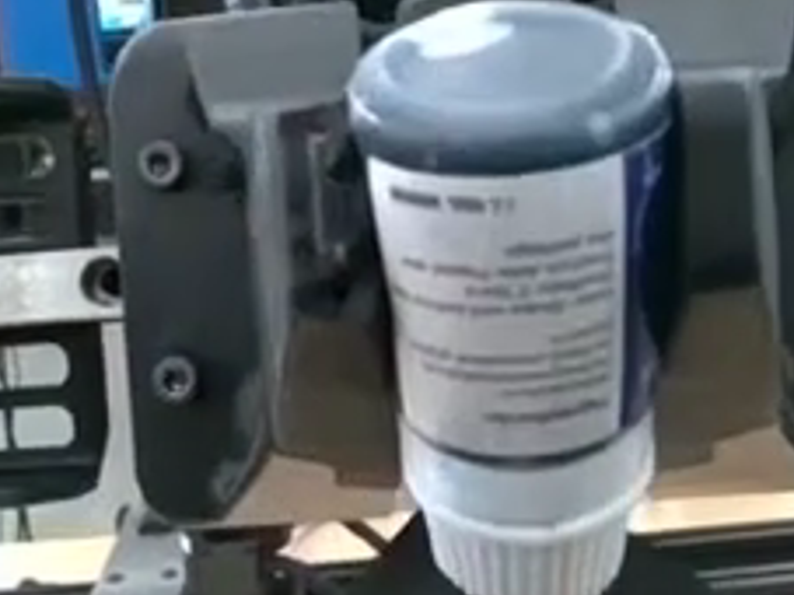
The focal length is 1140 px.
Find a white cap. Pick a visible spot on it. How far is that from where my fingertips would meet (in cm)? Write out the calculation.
Where the fingertips would meet: at (495, 538), depth ≈ 11.0 cm
White cap: at (526, 519), depth ≈ 8.1 cm
Forward = object depth − fingertip depth = 8.1 − 11.0 = -2.9 cm
Right of the fingertips ≈ 0.0 cm
Down from the fingertips ≈ -0.6 cm
Total distance = √(forward² + right² + down²) = √((-2.9)² + 0.0² + (-0.6)²) = 3.0 cm
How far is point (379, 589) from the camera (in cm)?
8.3
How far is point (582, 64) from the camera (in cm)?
7.6
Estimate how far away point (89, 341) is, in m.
0.159
